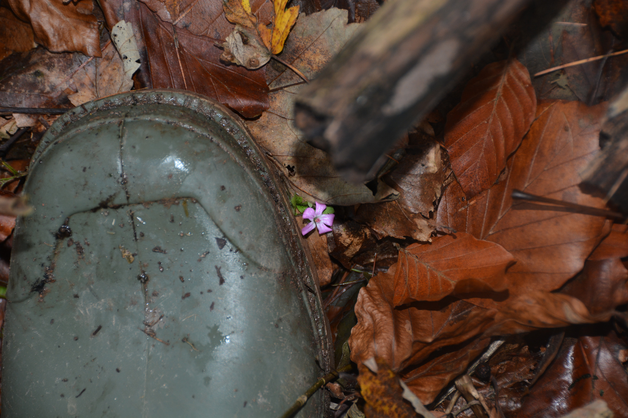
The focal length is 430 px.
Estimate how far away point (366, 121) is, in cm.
9.9
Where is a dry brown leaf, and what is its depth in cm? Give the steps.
Position in the image: (536, 223)
Endpoints: (510, 292), (578, 103)
Size in the image = √((578 − 510)² + (292 − 103)²) = 201 px
Real size ≈ 6.9 cm
Distance = focal length × real size ÷ size in the image = 430 × 6.9 ÷ 201 = 14.8 cm
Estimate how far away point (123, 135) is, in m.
0.142
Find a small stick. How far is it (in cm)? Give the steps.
Position in the image: (566, 204)
Endpoints: (513, 194), (622, 216)
Size in the image = √((622 − 513)² + (216 − 194)²) = 111 px
Real size ≈ 3.6 cm
Distance = focal length × real size ÷ size in the image = 430 × 3.6 ÷ 111 = 13.9 cm
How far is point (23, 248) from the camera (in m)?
0.147
